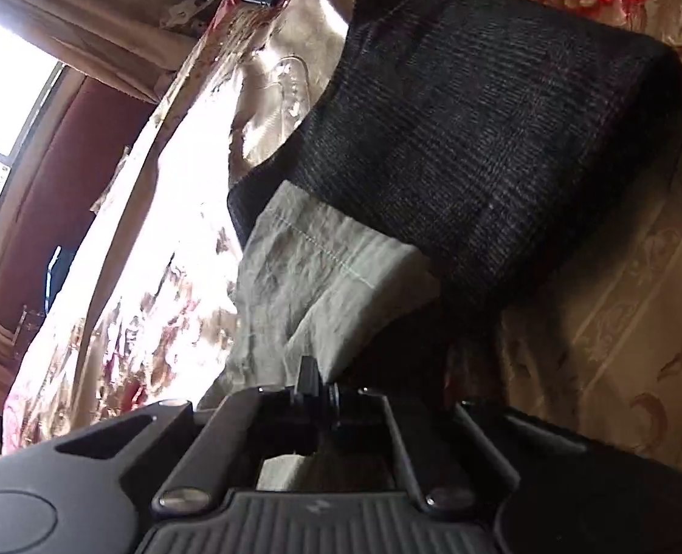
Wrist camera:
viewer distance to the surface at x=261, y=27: 607 millimetres
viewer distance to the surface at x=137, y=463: 65 millimetres
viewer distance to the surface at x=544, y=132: 158 millimetres
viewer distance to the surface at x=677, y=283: 134 millimetres
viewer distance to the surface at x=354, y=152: 238 millimetres
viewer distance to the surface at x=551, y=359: 162 millimetres
